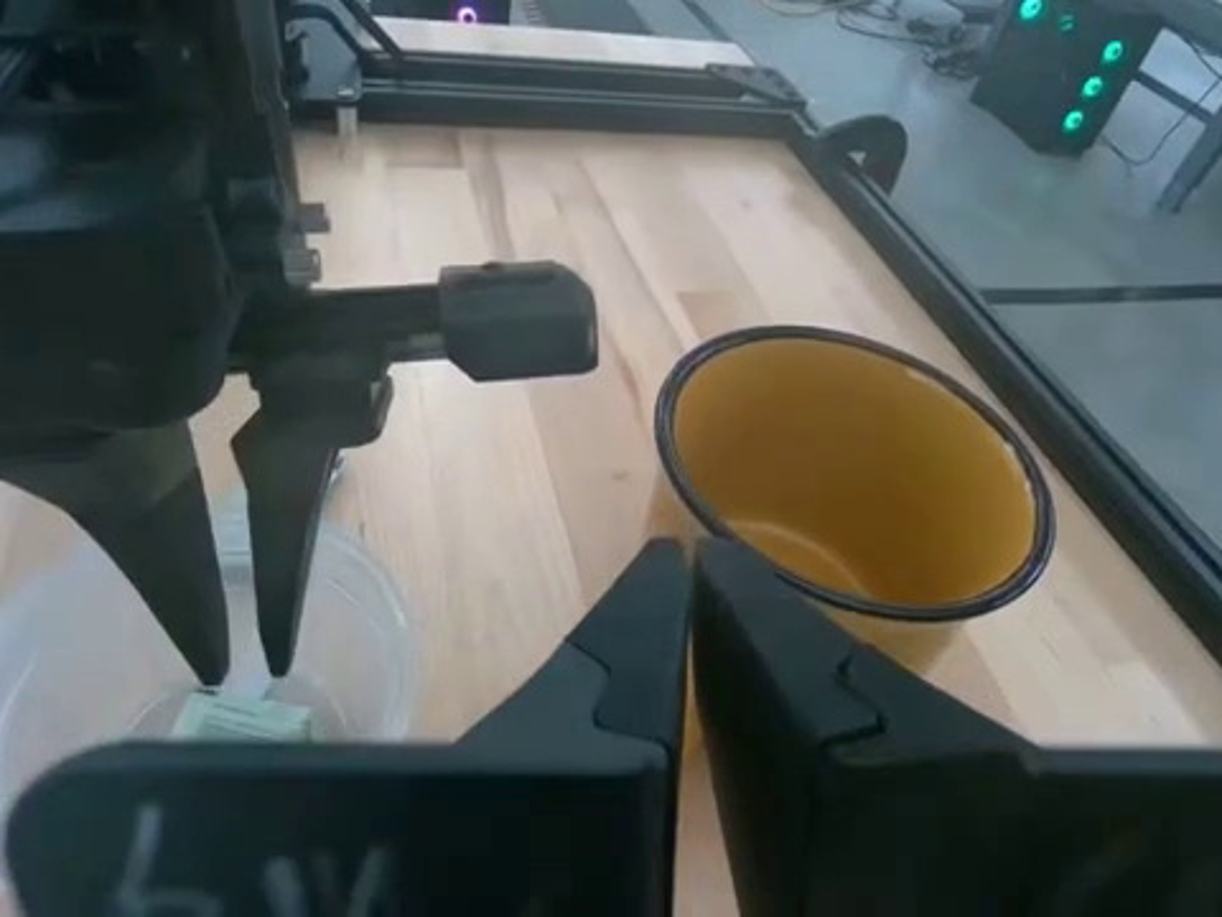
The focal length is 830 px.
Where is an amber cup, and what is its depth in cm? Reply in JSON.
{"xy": [854, 485], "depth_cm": 29.0}
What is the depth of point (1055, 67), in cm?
319.5
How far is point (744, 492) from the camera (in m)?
0.297
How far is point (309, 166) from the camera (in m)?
0.476
